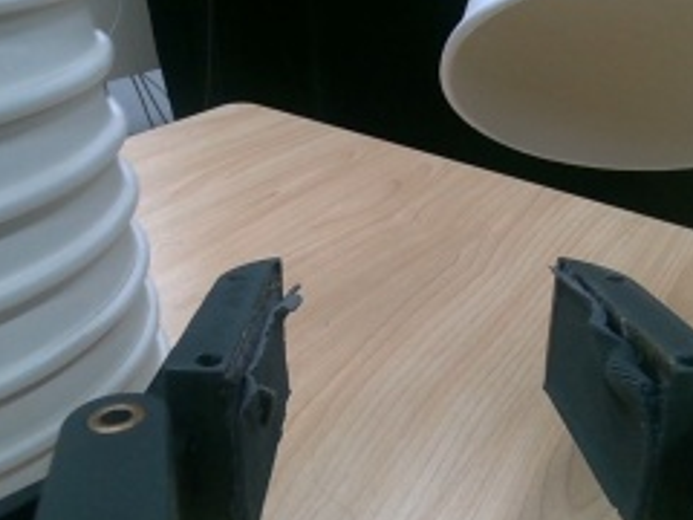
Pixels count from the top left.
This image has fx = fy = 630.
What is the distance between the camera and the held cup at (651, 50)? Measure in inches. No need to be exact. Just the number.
5
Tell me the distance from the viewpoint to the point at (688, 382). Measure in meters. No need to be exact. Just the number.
0.07
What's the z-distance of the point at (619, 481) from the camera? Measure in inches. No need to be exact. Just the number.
3
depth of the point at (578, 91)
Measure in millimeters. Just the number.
139
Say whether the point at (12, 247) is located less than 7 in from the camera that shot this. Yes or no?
Yes
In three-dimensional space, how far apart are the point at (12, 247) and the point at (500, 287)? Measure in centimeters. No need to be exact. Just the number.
30
